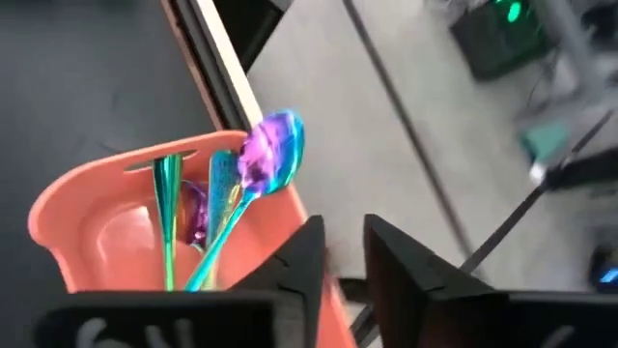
The spoon @ (273, 145) — how much sideways and how much up or down to line up? Reply in plain English.
Answer:
For a straight-on approach to the spoon @ (273, 145), shift the end effector 1.4 in left and 0.1 in up.
In this wrist-cam shot, is the orange bin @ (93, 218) on the left or the right side of the fingers? Reply in plain English.
Answer:
From the hand's current position, the orange bin is to the left.
How far forward of the tool tip is the spoon @ (273, 145), along the tool axis? Reply in plain English.
Answer:
The fingertips would draw even with the spoon @ (273, 145) after a forward move of 3.9 in.
Is the orange bin still farther away than 6 in along the line the tool tip is pointing?
Answer:
no
